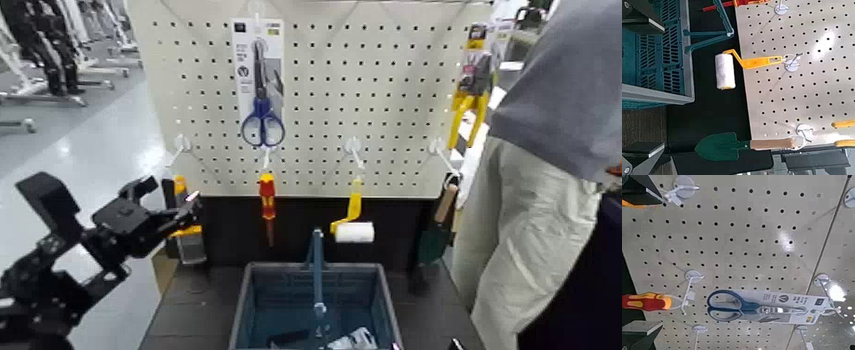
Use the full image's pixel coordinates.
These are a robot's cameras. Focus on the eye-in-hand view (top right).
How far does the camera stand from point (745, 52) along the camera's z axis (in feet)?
1.52

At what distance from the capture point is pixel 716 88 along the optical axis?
474 mm

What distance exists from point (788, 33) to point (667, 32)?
0.33 meters

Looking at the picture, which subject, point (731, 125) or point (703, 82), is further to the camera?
point (703, 82)

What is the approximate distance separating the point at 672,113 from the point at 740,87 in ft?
0.73

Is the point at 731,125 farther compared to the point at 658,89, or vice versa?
the point at 731,125

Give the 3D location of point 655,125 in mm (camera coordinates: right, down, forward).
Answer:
(-234, 108, 441)

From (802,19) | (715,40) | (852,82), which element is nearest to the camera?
(715,40)

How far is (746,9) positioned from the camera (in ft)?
1.59

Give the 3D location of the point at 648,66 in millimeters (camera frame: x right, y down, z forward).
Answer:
(-225, -52, 395)

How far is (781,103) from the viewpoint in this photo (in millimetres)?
421

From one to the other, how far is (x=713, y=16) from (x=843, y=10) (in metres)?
0.39

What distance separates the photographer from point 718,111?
462 millimetres

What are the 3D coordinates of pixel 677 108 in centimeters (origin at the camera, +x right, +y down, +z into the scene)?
(-18.9, 6.4, 48.4)

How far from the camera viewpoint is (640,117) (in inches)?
15.66

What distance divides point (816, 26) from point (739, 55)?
22.9 cm

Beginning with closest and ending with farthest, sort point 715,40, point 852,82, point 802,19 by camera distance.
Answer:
point 715,40 → point 852,82 → point 802,19

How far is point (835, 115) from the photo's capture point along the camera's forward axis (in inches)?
15.47

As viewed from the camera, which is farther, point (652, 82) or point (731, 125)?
point (731, 125)

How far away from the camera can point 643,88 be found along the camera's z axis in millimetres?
217

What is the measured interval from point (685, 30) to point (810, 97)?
1.185 feet

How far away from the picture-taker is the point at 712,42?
0.38 metres

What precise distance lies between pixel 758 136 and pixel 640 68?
1.154ft
